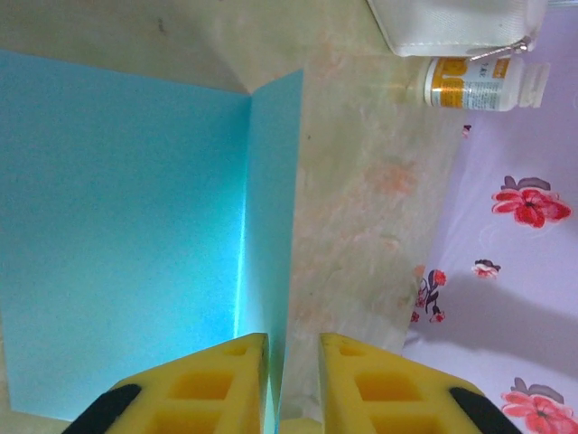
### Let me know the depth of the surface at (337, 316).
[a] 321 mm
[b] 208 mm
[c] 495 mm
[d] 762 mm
[a]

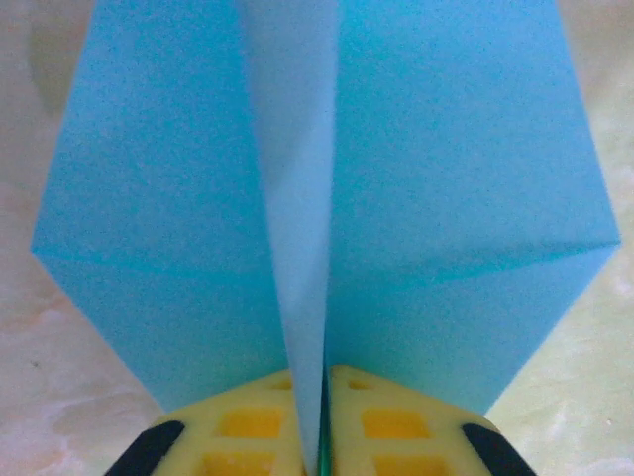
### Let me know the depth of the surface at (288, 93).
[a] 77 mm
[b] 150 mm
[a]

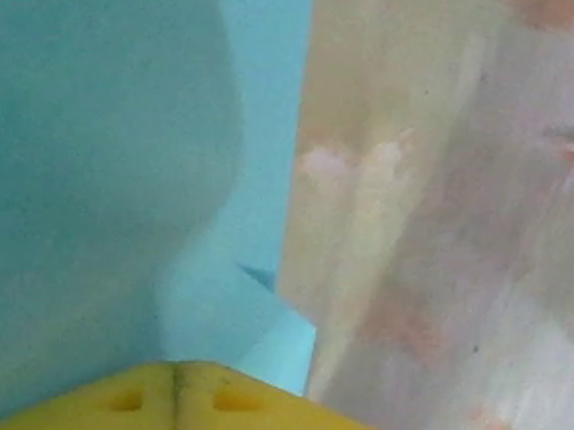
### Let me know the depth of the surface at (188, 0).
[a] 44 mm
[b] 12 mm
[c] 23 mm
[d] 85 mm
[d]

